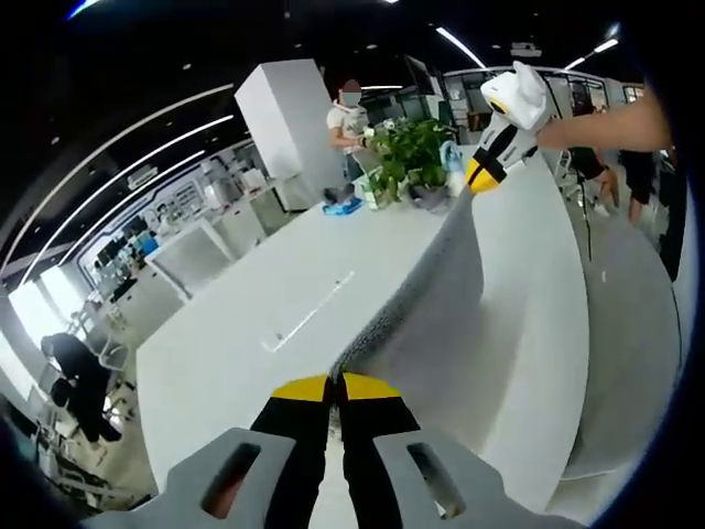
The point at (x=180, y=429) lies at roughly 32.7 centimetres from the camera.
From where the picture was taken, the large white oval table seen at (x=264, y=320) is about 56.4 centimetres away.
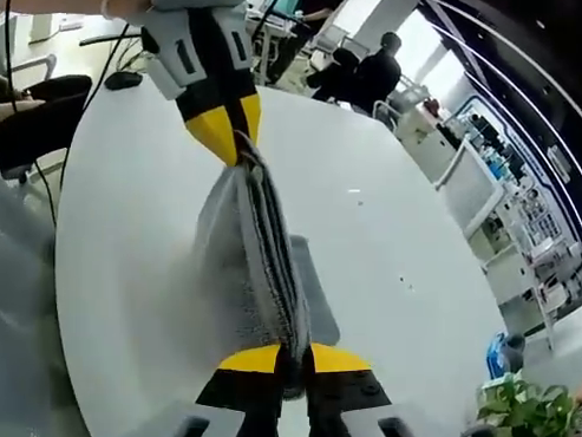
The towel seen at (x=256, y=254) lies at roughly 14.4 centimetres from the camera.
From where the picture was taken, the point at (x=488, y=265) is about 208.2 centimetres away.
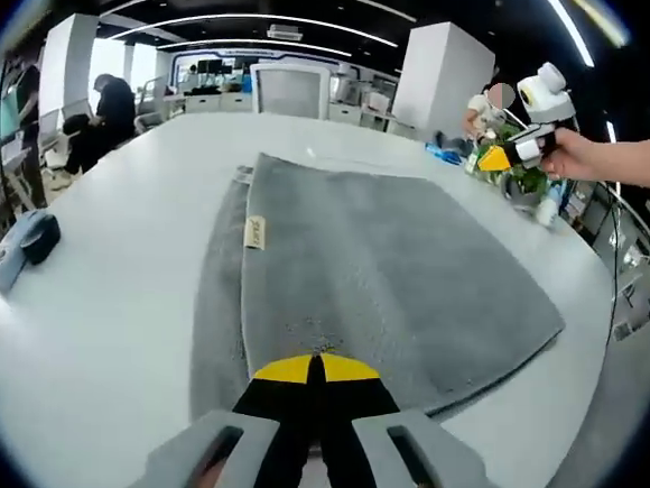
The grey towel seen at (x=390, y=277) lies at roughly 18.1 centimetres from the camera.
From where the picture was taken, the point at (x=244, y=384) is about 10.0 centimetres away.
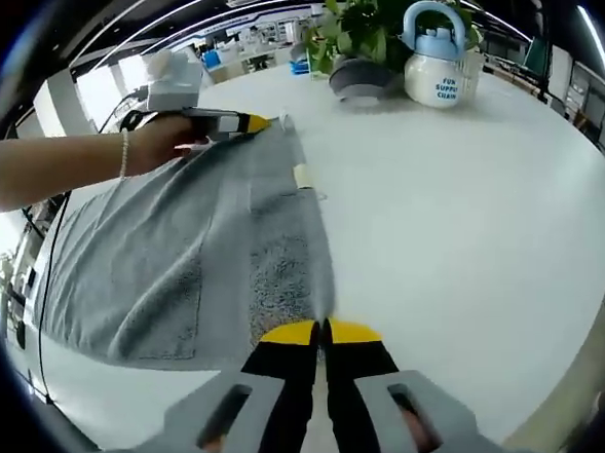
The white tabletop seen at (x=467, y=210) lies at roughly 15.3 centimetres from the camera.
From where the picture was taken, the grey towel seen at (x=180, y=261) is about 16.8 centimetres away.
